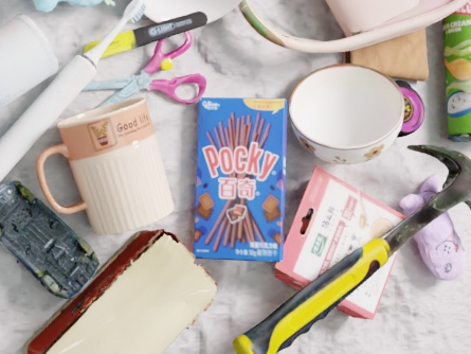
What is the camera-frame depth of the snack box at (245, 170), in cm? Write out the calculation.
Edges: (243, 98), (237, 260)
True size across the line of sight ~ 15.7 cm
Size in the image = sqrt((243 - 237)**2 + (260 - 98)**2) = 162 px
Focal length ~ 970 px
Depth = focal length * true size / size in the image = 970 * 15.7 / 162 = 94.0 cm
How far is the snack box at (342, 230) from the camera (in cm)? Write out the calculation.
Edges: (381, 202), (337, 310)
True size across the line of sight ~ 11.8 cm
Size in the image = sqrt((381 - 337)**2 + (310 - 202)**2) = 117 px
Depth = focal length * true size / size in the image = 970 * 11.8 / 117 = 97.8 cm
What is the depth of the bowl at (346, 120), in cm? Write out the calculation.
Edges: (287, 112), (404, 112)
True size across the line of sight ~ 11.8 cm
Size in the image = 404 - 287 = 117 px
Depth = focal length * true size / size in the image = 970 * 11.8 / 117 = 97.8 cm
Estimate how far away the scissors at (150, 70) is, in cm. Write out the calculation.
Edges: (101, 105), (199, 73)
True size across the line of sight ~ 10.0 cm
Size in the image = sqrt((199 - 101)**2 + (105 - 73)**2) = 103 px
Depth = focal length * true size / size in the image = 970 * 10.0 / 103 = 94.2 cm
